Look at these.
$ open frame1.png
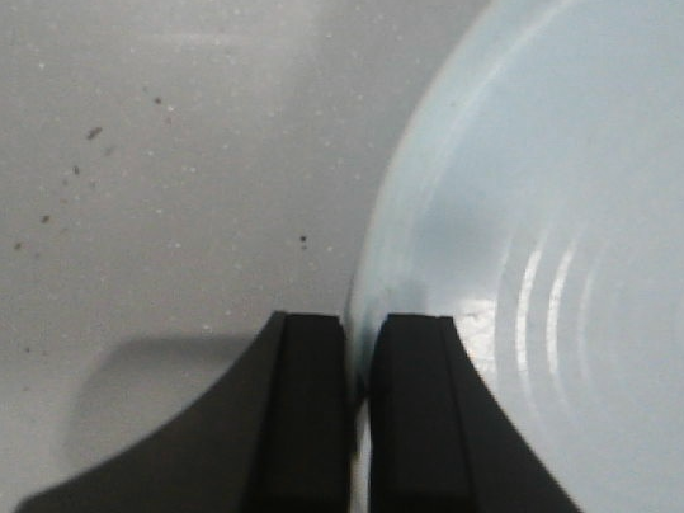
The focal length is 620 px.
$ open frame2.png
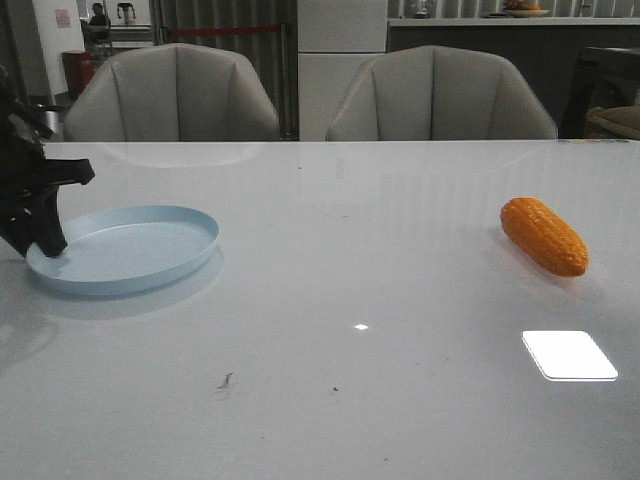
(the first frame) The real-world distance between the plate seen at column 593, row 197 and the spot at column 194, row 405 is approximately 8.8 cm.
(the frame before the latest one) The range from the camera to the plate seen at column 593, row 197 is 12.6 cm.
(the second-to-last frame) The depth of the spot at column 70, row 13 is 10.9 cm.
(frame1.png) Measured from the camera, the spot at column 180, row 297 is 12.6 cm away.
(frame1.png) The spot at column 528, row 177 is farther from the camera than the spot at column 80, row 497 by 5.7 cm.
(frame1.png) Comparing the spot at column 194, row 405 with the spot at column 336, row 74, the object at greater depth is the spot at column 336, row 74.
